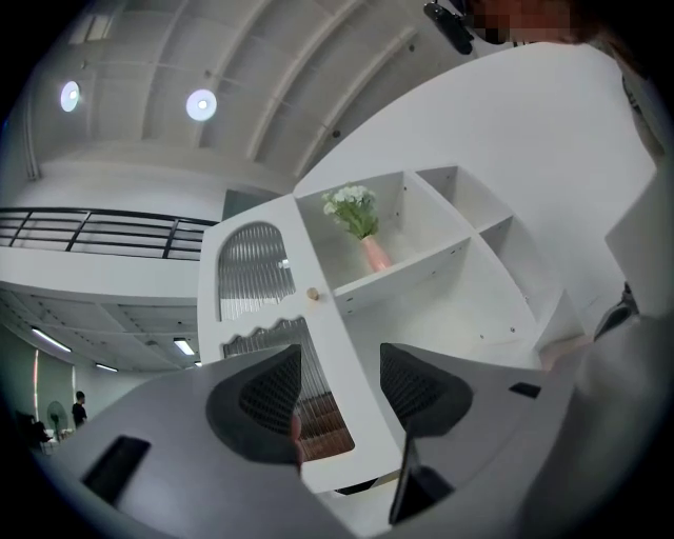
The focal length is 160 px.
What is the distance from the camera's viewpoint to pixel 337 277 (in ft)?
1.883

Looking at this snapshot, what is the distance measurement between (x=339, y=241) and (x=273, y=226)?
12.42 inches

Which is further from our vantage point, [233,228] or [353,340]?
[353,340]

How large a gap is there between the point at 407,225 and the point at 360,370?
1.822 feet

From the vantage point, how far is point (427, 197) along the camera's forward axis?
440 millimetres

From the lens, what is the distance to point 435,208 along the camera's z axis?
42.6 cm

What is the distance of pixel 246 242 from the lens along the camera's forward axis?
14.08 inches

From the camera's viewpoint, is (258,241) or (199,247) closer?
(258,241)

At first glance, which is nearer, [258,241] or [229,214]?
[258,241]

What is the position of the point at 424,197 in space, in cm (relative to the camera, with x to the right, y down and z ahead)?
(27.5, -22.3, 44.9)

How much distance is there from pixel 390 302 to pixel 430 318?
5.88 inches

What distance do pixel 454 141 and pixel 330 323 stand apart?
95.7 cm

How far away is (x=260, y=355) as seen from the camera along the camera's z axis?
6.9 centimetres

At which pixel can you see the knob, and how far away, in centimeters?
(311, 295), 26.3 centimeters

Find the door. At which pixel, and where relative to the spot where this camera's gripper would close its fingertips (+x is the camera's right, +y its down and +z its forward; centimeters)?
(315, 405), offset (-4.5, 16.8, 9.4)

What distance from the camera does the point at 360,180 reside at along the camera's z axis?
1.507ft

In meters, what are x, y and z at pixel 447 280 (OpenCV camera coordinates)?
(0.370, 0.046, 0.483)

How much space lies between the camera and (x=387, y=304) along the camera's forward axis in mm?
515

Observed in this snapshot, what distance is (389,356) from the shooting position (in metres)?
0.079
